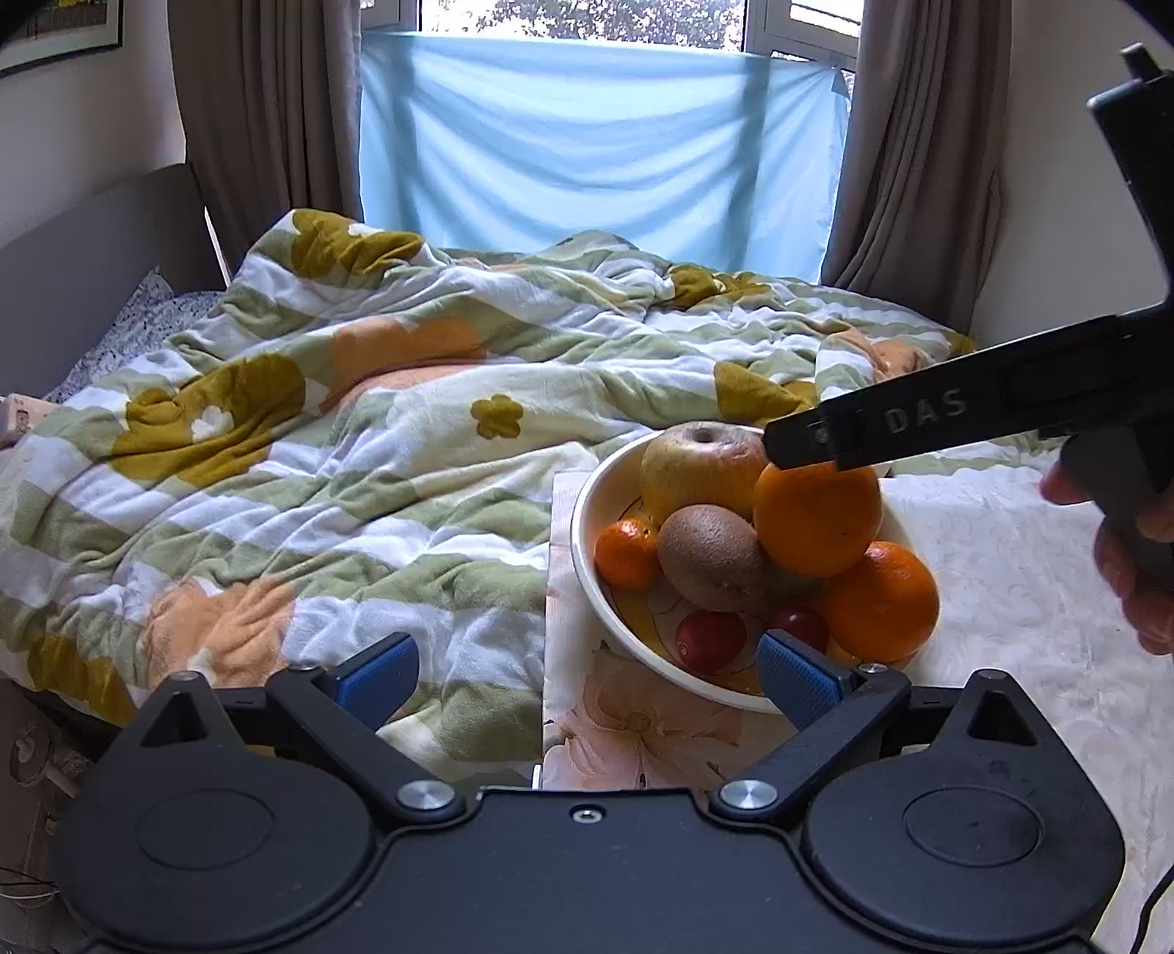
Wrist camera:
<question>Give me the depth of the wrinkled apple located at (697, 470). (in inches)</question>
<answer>10.3 inches</answer>
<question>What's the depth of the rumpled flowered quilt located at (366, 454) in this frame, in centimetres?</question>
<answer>61.3 centimetres</answer>
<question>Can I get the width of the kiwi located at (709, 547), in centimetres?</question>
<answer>4.6 centimetres</answer>
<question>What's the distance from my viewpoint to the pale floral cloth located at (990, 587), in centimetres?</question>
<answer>28.8 centimetres</answer>
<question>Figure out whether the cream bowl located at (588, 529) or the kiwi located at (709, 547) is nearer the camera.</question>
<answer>the kiwi</answer>
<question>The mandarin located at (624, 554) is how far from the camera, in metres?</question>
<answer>0.258 metres</answer>
